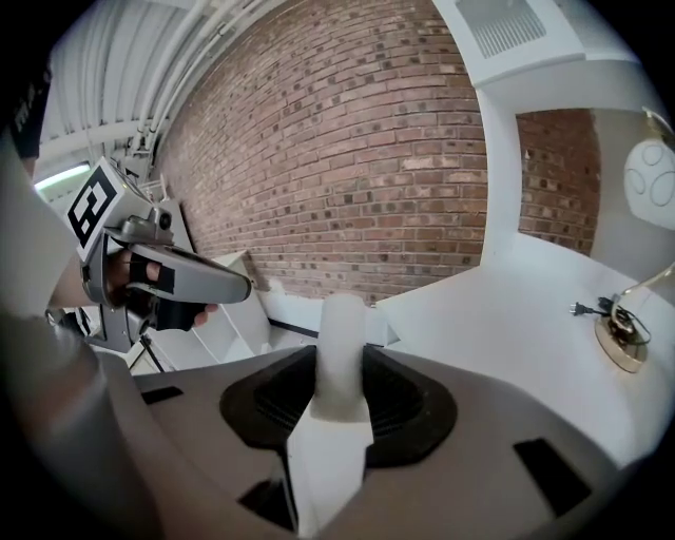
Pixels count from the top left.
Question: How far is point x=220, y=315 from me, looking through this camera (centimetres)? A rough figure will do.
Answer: 104 cm

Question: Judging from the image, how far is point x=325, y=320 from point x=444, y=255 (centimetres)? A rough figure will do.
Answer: 74 cm

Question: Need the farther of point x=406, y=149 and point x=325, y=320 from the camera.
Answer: point x=406, y=149

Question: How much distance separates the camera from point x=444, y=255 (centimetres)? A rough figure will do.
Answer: 65 cm

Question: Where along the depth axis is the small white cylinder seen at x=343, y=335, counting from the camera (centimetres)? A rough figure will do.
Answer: 10 cm

